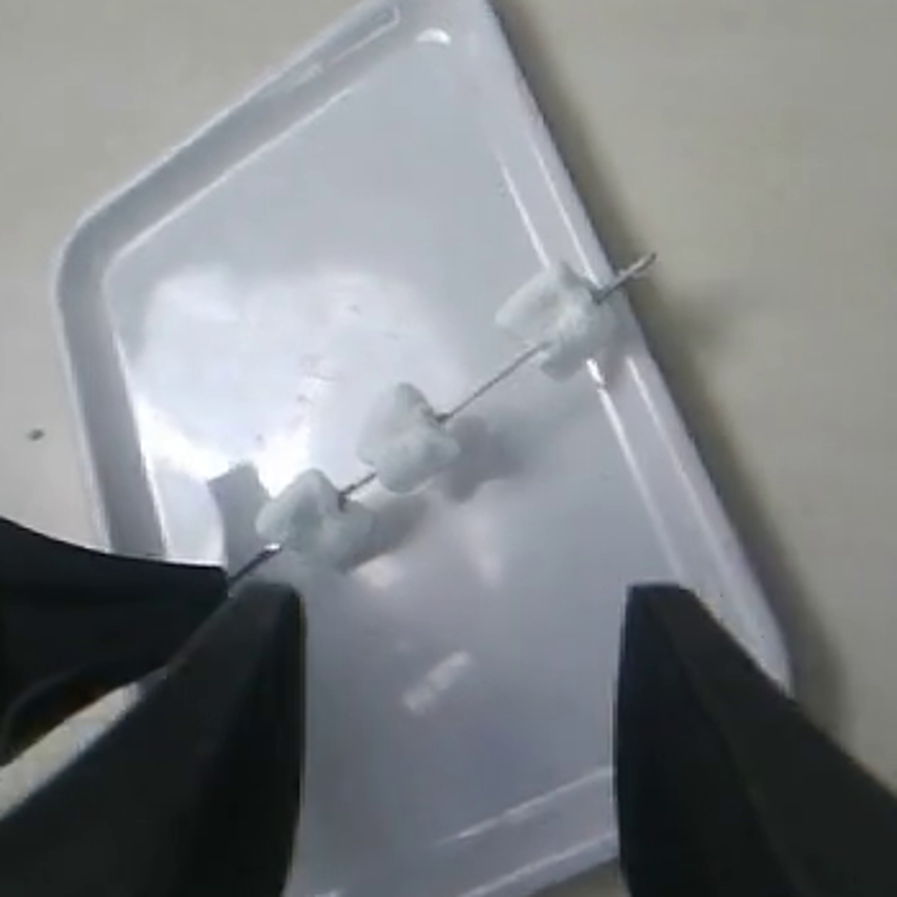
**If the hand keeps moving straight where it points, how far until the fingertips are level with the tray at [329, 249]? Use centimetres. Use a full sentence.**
The approach depth from the fingertips to the tray is about 28.9cm.

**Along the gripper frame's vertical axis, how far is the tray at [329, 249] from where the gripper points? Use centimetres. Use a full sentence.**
The up/down move of the end effector in its own frame that lines it up with the tray at [329, 249] is 4.3cm down.

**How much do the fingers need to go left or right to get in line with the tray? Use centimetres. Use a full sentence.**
I need to move sideways to line up with the tray, and the move is 4.2cm to the left.

